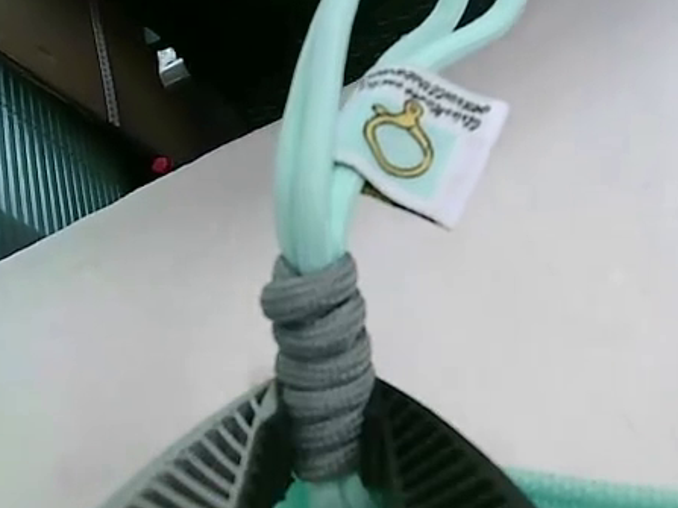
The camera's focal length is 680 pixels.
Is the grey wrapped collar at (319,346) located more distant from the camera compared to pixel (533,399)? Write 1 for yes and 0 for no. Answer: 0
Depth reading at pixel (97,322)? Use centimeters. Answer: Approximately 42.2 cm.
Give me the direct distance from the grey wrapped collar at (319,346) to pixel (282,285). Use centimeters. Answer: Approximately 1.2 cm.
